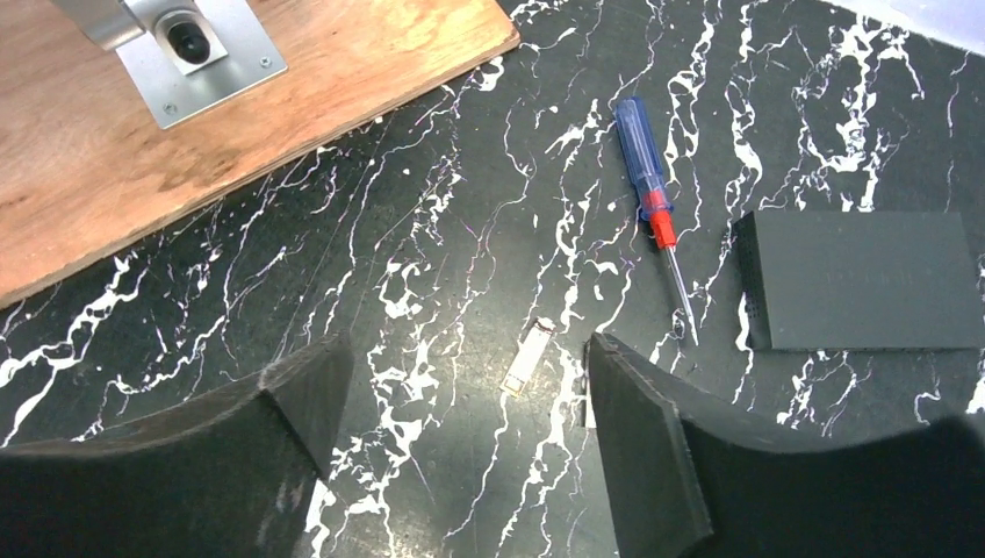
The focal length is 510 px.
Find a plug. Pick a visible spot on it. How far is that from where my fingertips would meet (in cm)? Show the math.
Where the fingertips would meet: at (466, 344), depth ~ 14.9 cm
Plug: at (529, 352), depth ~ 34.7 cm
Ahead = object depth - fingertip depth = 34.7 - 14.9 = 19.8 cm
Right of the fingertips ~ 3.2 cm
Down from the fingertips ~ 2.9 cm
Total distance = sqrt(ahead**2 + right**2 + down**2) = sqrt(19.8**2 + 3.2**2 + 2.9**2) = 20.3 cm
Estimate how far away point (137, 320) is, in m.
0.336
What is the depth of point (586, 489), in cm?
32.9
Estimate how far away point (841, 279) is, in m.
0.350
